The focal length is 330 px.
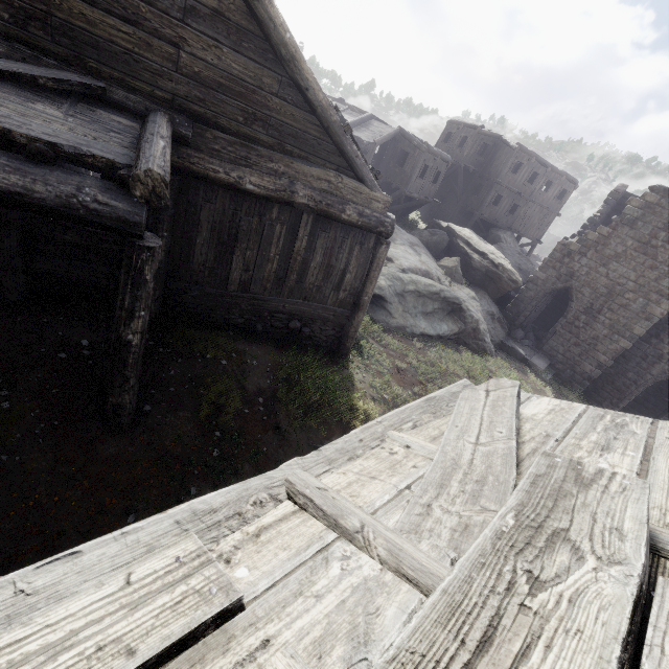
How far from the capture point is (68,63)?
15.4 feet

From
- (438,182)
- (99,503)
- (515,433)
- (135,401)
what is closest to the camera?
(515,433)

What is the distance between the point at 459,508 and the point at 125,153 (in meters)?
5.03

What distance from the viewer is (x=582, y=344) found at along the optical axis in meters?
18.8

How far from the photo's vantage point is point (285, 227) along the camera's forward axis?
22.7 ft

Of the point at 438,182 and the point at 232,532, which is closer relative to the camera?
the point at 232,532

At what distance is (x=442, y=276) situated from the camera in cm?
1805

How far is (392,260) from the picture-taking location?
16281 millimetres

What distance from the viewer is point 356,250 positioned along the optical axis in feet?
25.5

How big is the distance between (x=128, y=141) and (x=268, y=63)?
2.58m

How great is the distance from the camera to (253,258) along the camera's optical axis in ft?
23.2

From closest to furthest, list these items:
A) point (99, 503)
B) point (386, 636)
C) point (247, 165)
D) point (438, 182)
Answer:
point (386, 636) < point (99, 503) < point (247, 165) < point (438, 182)

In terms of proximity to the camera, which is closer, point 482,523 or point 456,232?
point 482,523

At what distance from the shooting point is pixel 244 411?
6816 millimetres

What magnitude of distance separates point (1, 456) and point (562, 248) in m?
23.4

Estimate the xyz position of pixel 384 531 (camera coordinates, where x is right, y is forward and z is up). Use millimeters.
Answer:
(223, 1504, -886)

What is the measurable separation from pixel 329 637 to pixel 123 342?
481 cm

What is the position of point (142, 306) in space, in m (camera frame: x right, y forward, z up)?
(-2.67, 4.65, 0.38)

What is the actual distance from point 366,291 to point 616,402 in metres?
19.2

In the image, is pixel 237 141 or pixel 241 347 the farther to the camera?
pixel 241 347

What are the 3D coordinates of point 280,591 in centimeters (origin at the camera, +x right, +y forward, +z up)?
(-20, 126, -96)

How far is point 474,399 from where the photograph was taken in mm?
2754

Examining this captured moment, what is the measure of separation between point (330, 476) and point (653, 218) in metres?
22.0
